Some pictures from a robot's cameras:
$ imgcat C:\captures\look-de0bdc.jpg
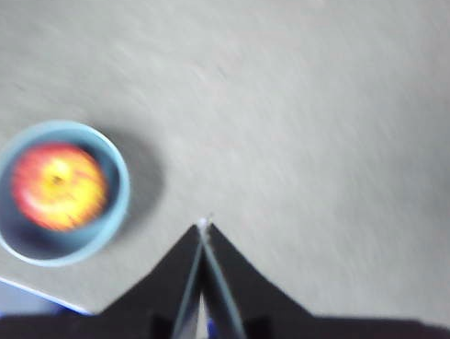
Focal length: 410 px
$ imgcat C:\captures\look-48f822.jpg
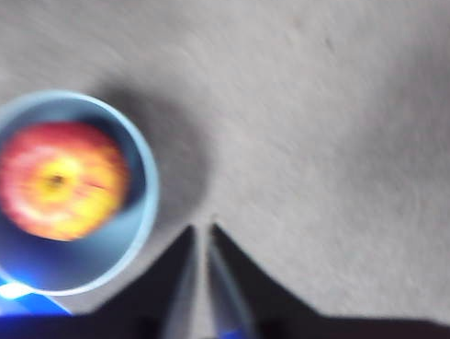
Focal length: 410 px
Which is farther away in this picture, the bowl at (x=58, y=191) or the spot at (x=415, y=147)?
the spot at (x=415, y=147)
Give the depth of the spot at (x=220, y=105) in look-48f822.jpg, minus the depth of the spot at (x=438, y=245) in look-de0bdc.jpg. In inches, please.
-3.2 in
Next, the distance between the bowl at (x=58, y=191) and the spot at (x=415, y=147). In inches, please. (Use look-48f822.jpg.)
8.8 in
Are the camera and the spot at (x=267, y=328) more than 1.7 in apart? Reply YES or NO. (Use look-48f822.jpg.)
YES
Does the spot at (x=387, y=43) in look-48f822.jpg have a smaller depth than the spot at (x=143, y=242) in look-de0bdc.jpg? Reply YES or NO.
YES
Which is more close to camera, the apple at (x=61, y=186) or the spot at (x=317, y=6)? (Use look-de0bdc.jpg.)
the apple at (x=61, y=186)
